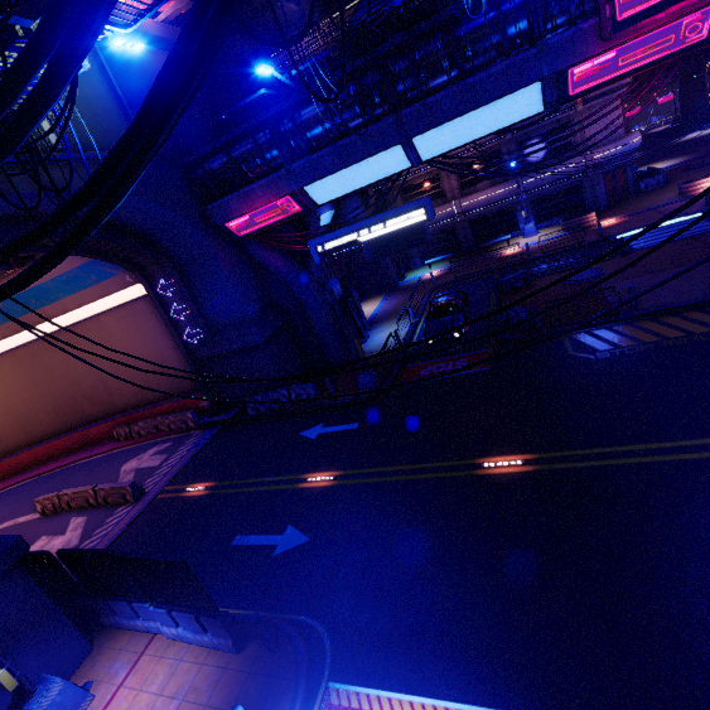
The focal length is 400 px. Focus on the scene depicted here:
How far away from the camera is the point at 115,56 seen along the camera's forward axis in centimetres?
1602

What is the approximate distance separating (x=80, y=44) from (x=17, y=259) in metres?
18.1

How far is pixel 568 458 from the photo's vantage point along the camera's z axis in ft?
36.8

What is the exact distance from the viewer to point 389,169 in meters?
16.5

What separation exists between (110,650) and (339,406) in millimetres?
11286

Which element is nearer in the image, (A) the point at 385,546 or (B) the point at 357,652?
(B) the point at 357,652

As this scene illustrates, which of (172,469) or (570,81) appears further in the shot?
(172,469)

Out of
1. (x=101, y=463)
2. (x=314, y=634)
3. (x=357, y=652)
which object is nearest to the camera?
(x=357, y=652)

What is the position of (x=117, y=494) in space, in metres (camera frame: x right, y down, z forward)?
(-10.73, 6.29, 18.38)

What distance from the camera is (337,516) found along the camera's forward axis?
12.6 m

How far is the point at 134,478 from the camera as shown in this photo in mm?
20342

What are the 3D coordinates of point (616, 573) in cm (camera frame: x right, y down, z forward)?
(516, 429, 821)

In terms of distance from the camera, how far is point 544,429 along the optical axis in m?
12.6

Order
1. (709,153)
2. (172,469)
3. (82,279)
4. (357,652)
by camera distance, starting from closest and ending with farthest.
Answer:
1. (357,652)
2. (172,469)
3. (82,279)
4. (709,153)

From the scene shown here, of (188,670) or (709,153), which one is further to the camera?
(709,153)

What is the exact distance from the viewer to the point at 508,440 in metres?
12.7

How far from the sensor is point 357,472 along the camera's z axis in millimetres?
14111

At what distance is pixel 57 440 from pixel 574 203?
42.0m

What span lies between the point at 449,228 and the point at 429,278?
633 centimetres

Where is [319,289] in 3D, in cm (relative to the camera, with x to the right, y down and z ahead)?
(-194, -363, 2190)

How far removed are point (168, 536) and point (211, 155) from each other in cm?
1659

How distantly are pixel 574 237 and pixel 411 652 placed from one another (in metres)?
28.3

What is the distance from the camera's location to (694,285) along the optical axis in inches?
647
